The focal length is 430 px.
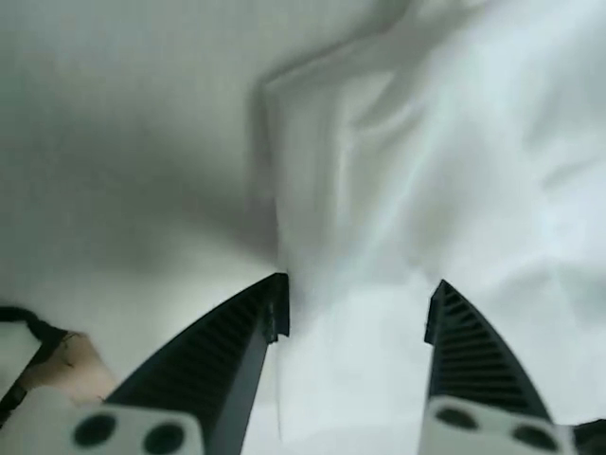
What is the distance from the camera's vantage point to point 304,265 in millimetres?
126

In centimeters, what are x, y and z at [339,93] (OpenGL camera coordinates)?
(0.7, 3.5, -11.1)

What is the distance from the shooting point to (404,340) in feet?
0.475

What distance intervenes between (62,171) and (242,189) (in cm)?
4.6

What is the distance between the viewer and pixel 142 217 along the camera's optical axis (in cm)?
11.6

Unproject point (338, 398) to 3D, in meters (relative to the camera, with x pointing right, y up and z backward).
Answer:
(0.009, -0.060, -0.150)

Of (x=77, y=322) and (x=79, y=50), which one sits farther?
(x=77, y=322)

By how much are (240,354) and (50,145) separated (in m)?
0.071

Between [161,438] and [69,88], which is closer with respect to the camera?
[161,438]

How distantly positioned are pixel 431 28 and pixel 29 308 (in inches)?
5.26

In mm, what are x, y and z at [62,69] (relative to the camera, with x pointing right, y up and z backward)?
(-59, 37, -101)

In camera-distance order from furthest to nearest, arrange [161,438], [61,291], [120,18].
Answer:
[61,291] → [120,18] → [161,438]

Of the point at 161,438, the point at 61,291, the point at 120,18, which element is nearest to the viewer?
the point at 161,438

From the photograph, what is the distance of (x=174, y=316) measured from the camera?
0.416 ft

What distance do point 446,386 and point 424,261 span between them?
5.4 centimetres

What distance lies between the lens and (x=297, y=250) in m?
0.124

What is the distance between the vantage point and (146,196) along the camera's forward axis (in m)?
0.114

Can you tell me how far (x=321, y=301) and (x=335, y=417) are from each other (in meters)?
0.051

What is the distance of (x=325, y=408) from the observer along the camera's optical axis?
0.151m

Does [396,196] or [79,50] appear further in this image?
[396,196]

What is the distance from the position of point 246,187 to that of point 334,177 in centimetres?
2.4

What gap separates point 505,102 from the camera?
0.119 metres

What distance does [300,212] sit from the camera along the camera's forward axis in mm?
120
